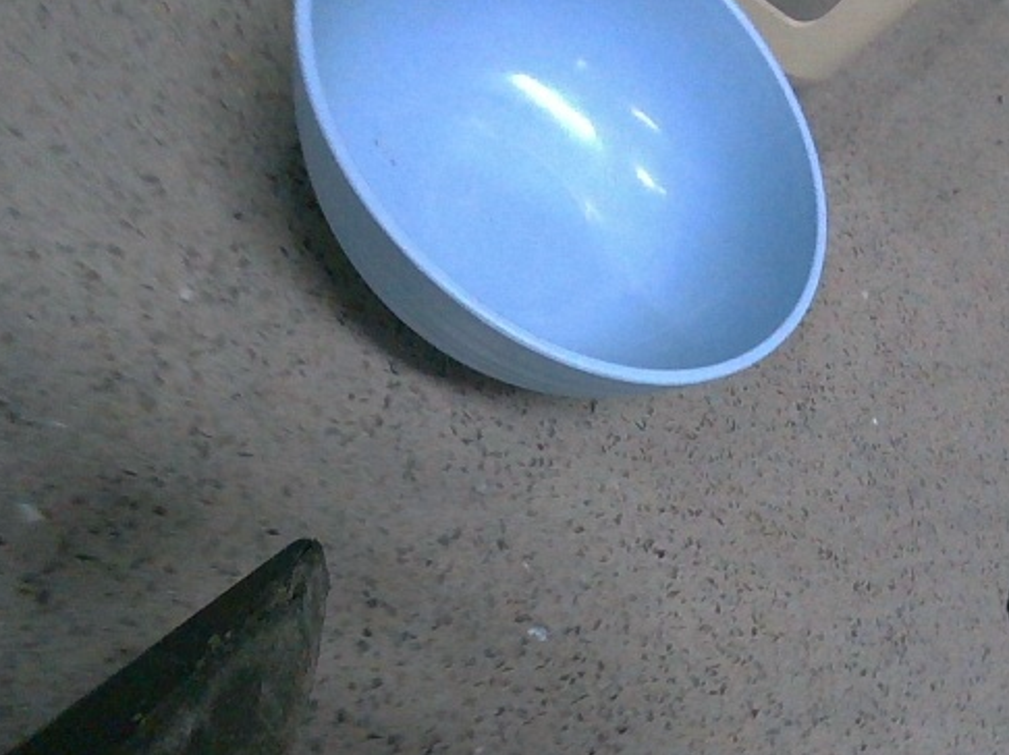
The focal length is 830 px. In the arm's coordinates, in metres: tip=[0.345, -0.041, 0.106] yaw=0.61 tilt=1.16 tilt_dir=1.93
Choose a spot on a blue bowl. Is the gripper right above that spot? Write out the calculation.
Blue bowl: pixel (559, 152)
Spot straight below the gripper: (386, 729)
Gap right in the image ~ 0.019 m
Gap up in the image ~ 0.167 m
Image right, in the arm's axes = (cos(yaw), sin(yaw)) = (cos(0.61), sin(0.61)) = (0.820, 0.573)
Image up, in the arm's axes = (-sin(yaw), cos(yaw)) = (-0.573, 0.820)
Move = gap right * image right + gap up * image up = 0.019 * (0.820, 0.573) + 0.167 * (-0.573, 0.820) = (-0.080, 0.148) m
New position = tip + move = (0.345, -0.041) + (-0.080, 0.148) = (0.265, 0.107) m
Distance to move = sqrt((-0.080)**2 + 0.148**2) = 0.168 m
Lined up (within 0.02 m)? 0.168 >= 0.02, so no
